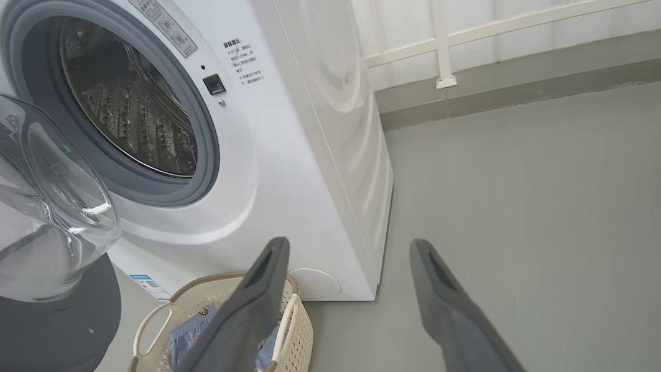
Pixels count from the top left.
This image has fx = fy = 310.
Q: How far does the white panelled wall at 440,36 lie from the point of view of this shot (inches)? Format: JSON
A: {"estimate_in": 39.3}
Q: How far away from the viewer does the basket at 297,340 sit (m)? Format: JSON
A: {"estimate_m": 0.467}
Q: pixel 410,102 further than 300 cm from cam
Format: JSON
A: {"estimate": false}
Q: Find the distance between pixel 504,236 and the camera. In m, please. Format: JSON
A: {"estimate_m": 0.589}
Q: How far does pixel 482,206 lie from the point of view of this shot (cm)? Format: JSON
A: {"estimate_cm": 67.5}
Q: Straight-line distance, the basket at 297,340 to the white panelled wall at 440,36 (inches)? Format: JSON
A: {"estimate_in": 38.8}
